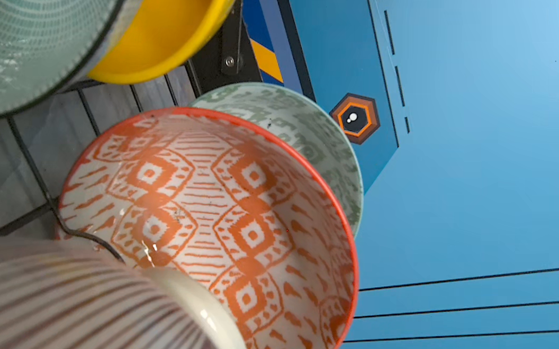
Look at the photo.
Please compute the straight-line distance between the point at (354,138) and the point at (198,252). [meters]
Straight line: 0.228 meters.

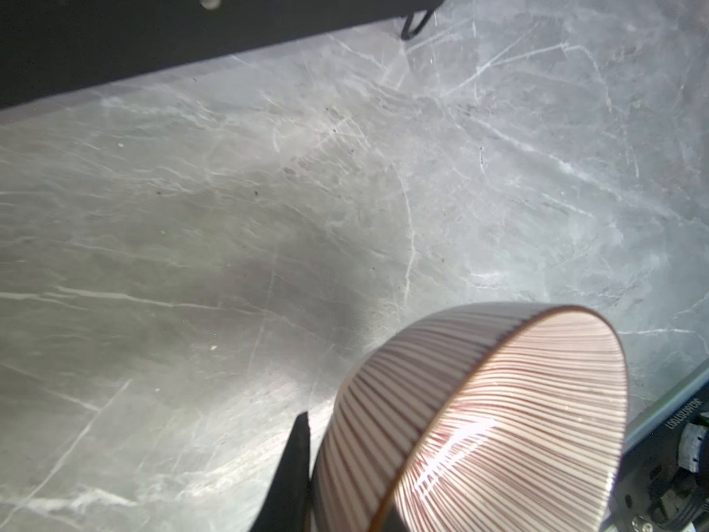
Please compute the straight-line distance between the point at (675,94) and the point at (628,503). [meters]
Straight line: 0.347 meters.

